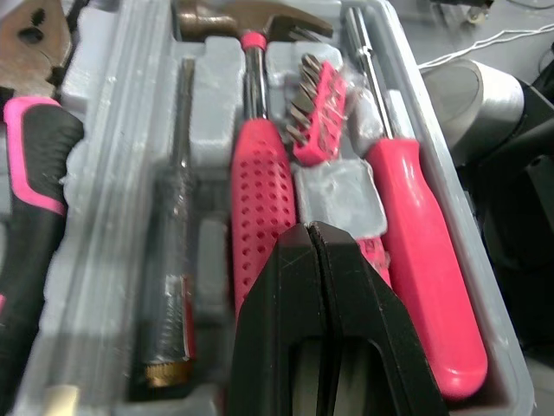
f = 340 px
What's the depth to the surface at 80,273 (mm)?
101 mm
Does the surface at 180,351 fall at a range of less than 200 mm from the camera?
yep
Which sits further from the lens, the surface at 48,182 or the surface at 67,386?
the surface at 48,182
What's farther from the viewpoint: the surface at 207,215 or the surface at 489,160?
the surface at 489,160
Camera-to-surface at 426,269 range (mm)?
110 mm
Between the surface at 48,182 and the surface at 180,351, how far is it (mm)?
71 mm
